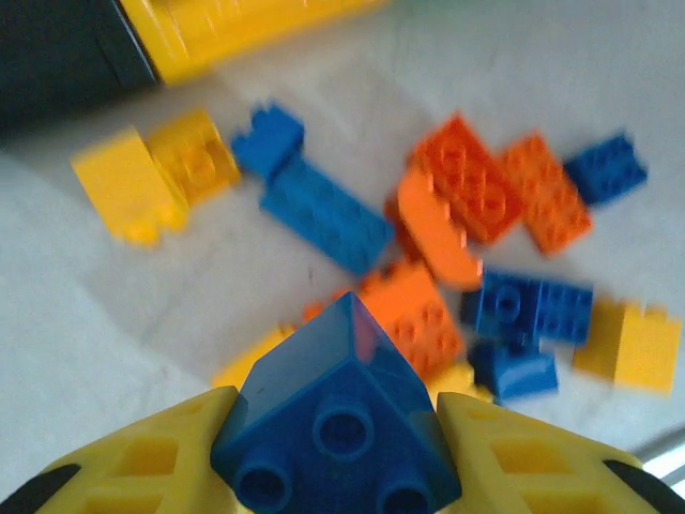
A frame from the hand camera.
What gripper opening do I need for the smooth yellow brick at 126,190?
About 3.2 cm.
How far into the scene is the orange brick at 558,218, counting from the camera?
About 22.6 cm.
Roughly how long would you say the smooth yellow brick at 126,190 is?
About 4.7 cm.
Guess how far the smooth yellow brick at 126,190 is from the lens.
About 18.4 cm.
